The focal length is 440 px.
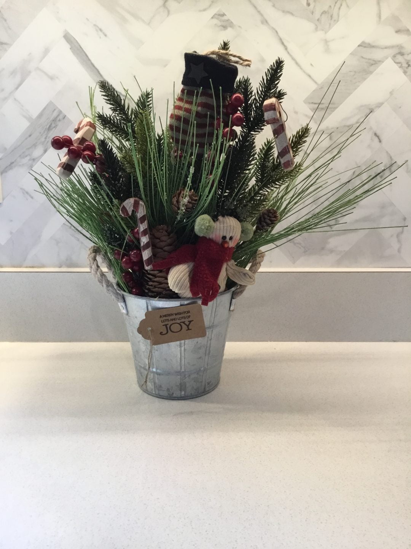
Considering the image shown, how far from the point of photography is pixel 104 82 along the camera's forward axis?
613mm

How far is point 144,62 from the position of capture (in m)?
0.76

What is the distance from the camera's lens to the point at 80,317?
84 centimetres

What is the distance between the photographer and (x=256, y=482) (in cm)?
49

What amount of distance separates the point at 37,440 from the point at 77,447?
6cm

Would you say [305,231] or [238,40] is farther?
[238,40]

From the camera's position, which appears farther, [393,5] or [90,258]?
[393,5]

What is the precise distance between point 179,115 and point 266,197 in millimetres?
162

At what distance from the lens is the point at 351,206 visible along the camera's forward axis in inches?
32.1

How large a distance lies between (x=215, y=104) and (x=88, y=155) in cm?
16

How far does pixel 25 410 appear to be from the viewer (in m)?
0.62

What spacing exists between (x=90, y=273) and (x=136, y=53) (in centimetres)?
40

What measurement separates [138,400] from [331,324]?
411 millimetres

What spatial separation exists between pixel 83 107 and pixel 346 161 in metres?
0.48

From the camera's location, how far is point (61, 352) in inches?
31.9

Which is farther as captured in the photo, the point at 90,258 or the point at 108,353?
the point at 108,353

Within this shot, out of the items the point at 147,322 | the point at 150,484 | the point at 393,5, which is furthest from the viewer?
the point at 393,5

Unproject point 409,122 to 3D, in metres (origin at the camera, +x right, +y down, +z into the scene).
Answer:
(0.37, -0.27, 0.79)

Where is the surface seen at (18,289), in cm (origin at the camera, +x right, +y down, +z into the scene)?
(-35, 3, 82)

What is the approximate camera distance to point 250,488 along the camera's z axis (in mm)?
476

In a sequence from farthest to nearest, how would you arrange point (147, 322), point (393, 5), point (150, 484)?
1. point (393, 5)
2. point (147, 322)
3. point (150, 484)

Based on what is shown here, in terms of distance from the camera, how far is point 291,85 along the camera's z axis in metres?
0.77

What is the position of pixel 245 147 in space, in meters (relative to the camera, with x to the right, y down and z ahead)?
(0.05, -0.17, 0.57)
